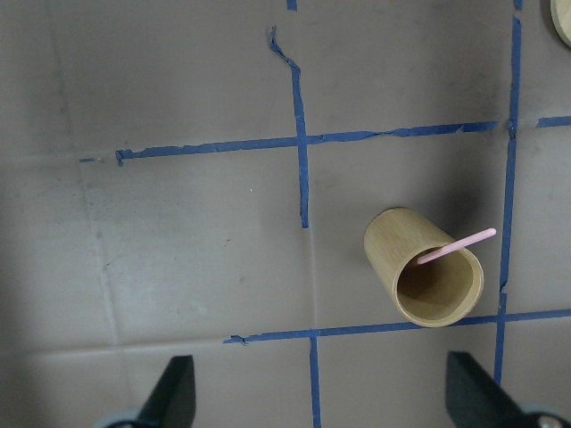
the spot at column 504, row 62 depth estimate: 17.4 in
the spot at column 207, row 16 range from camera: 16.8 in
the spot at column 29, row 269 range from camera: 19.2 in
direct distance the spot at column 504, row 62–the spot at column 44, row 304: 23.6 in
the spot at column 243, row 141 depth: 18.0 in
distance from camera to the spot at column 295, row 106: 17.7 in
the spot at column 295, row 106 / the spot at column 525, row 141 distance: 10.3 in
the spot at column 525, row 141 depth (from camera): 18.3 in
